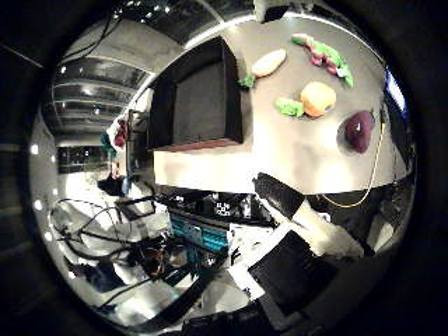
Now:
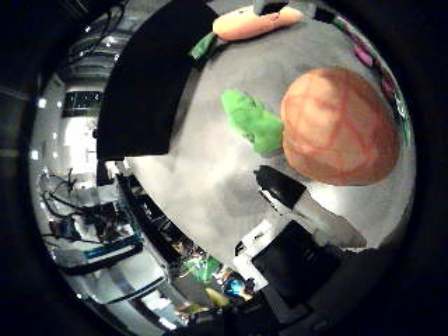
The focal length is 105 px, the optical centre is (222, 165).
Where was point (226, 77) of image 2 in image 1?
[267, 95]
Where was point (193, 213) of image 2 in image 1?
[278, 167]
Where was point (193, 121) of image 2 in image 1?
[259, 118]
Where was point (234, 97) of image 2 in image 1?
[285, 100]
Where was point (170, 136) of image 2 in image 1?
[242, 132]
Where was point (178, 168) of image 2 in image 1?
[257, 146]
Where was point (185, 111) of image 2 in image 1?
[249, 115]
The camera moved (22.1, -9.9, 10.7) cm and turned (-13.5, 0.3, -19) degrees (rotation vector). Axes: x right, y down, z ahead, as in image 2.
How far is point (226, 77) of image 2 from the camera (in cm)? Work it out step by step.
Same point in image 1: (267, 95)
Lens distortion: too large to triangulate
Depth by eye ≈ 13.0 cm
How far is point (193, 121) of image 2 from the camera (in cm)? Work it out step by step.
Same point in image 1: (259, 118)
Lens distortion: too large to triangulate
Depth by eye ≈ 16.8 cm
